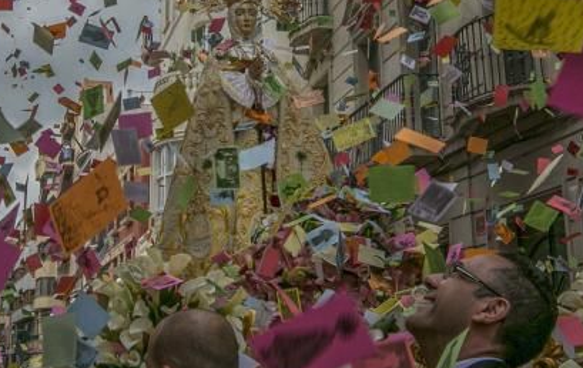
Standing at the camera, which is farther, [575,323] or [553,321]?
[575,323]

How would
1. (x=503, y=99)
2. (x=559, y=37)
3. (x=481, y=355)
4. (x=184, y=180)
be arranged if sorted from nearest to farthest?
(x=481, y=355) < (x=559, y=37) < (x=184, y=180) < (x=503, y=99)

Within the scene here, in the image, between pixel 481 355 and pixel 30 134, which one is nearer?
pixel 481 355

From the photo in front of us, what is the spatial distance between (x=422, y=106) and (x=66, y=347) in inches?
461

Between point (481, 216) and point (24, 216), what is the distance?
792 cm

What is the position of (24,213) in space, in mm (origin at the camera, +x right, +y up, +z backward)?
(-1877, -204, -7089)

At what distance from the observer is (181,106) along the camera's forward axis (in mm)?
4696

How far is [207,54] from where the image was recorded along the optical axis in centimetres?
933

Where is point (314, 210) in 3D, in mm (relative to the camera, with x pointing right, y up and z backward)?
(152, -174, -6855)

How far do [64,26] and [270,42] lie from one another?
2099cm

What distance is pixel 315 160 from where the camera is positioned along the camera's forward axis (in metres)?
8.47

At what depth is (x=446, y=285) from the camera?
2422mm

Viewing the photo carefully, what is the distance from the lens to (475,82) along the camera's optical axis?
12.7 meters

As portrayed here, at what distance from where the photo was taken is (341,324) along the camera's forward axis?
2888 mm

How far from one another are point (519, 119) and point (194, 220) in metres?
5.88

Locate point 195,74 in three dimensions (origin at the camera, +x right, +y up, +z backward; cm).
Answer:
(-102, 116, -1067)

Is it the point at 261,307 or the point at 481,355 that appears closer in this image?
the point at 481,355

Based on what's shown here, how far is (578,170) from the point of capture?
10.9 meters

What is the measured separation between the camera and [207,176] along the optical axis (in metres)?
7.83

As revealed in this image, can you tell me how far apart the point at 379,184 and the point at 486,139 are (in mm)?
7394

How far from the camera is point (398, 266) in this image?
6.20 meters

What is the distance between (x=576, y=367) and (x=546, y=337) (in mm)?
968

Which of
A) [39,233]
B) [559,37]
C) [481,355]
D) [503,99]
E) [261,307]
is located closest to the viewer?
[481,355]
